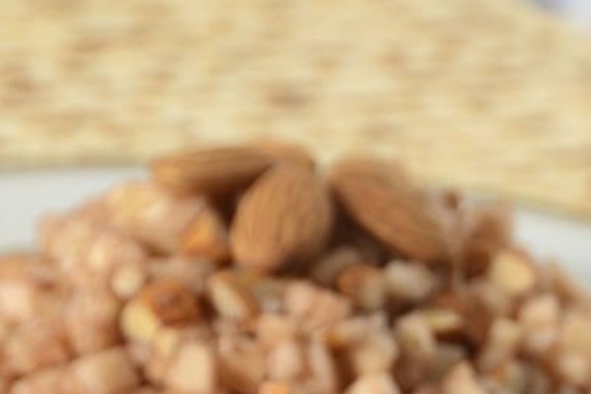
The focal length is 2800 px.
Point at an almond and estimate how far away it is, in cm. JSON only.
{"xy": [213, 171], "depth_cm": 51.1}
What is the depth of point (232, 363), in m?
0.49
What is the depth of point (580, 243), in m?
0.60
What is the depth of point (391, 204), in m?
0.52
